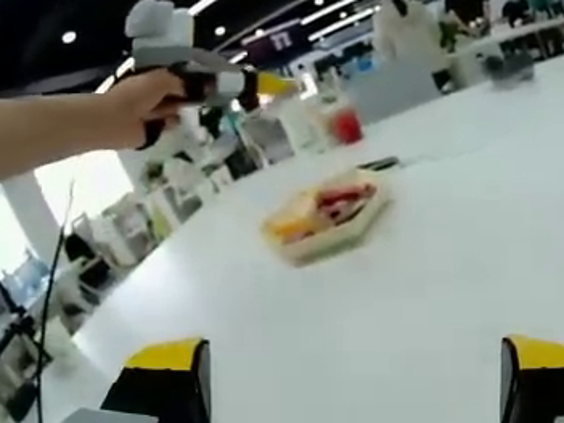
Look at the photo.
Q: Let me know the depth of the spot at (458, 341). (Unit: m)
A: 0.205 m
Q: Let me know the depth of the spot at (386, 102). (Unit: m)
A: 1.552 m
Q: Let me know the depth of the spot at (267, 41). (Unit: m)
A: 2.823 m
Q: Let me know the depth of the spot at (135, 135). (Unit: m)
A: 0.331 m
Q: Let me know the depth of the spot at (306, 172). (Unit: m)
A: 0.897 m
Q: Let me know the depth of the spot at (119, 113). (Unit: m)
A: 0.293 m
